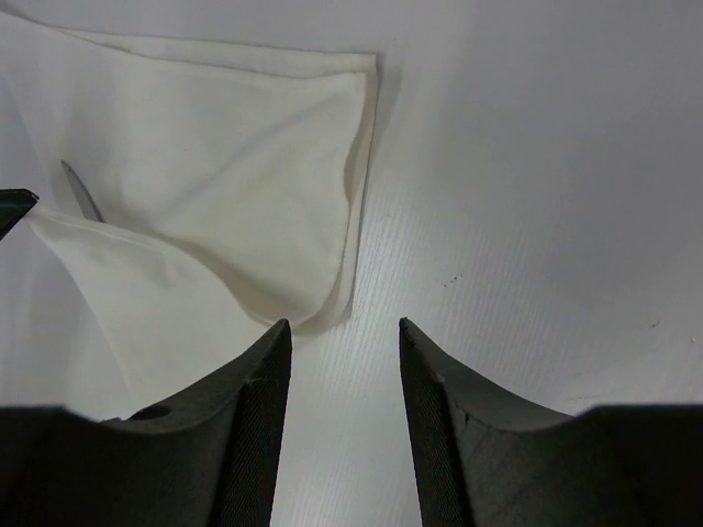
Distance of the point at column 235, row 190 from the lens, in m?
0.326 m
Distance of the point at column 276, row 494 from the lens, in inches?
13.9 in
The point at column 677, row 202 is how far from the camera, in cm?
20.8 cm
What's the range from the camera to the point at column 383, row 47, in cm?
26.2 cm
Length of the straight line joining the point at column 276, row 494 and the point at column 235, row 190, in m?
0.250 m
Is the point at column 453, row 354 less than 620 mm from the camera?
yes
